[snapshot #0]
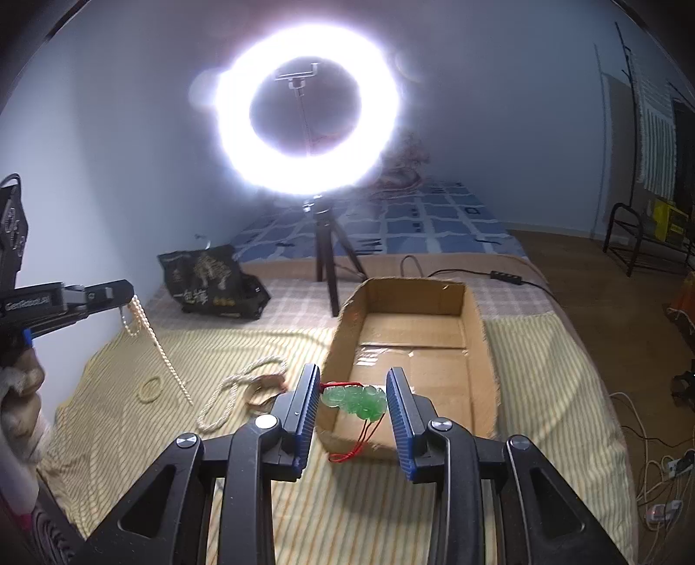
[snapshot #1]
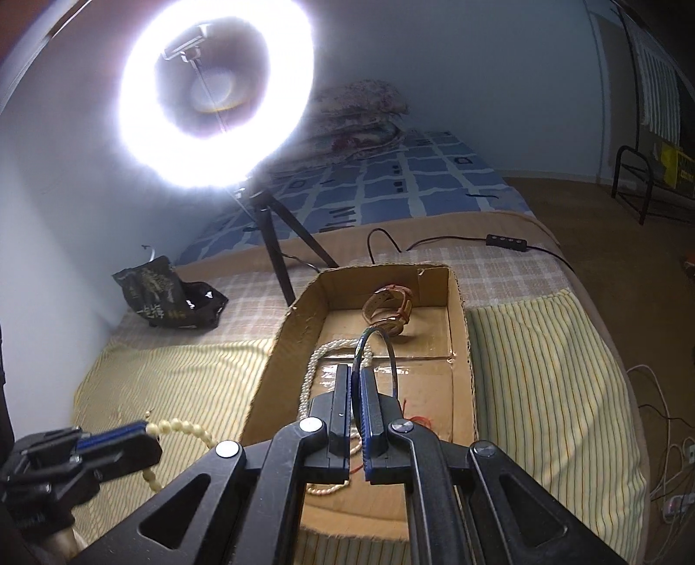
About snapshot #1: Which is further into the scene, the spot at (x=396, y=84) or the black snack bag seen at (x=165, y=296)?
spot at (x=396, y=84)

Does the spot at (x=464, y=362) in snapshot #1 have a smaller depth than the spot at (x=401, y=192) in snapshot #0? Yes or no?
Yes.

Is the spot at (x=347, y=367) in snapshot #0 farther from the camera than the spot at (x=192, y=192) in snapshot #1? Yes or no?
No.

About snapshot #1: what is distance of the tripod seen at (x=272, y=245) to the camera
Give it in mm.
350

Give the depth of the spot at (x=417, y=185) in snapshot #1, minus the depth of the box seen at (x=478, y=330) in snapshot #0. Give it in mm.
343

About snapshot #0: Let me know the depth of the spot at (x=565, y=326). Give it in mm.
336

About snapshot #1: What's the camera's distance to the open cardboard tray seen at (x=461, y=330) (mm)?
230

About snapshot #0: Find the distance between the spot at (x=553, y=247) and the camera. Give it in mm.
1299

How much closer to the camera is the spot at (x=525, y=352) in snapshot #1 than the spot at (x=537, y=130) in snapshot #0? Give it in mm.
864

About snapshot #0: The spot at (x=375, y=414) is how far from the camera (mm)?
115

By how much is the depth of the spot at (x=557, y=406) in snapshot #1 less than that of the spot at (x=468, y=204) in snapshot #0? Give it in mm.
816

